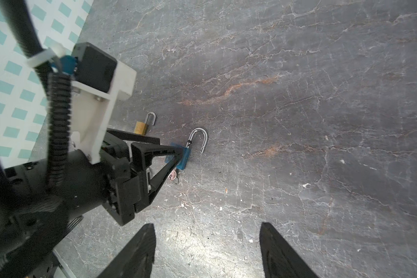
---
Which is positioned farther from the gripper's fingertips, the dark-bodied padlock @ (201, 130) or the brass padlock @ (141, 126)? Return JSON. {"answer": "brass padlock"}
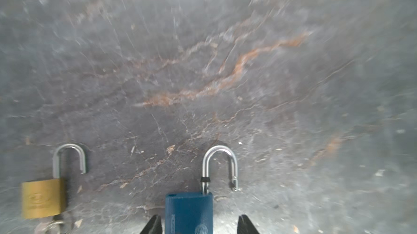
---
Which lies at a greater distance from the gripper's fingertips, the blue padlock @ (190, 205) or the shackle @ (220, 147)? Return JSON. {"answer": "shackle"}
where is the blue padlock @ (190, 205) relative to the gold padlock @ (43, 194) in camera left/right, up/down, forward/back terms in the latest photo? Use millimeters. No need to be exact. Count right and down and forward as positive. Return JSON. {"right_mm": 105, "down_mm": 11, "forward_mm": 6}
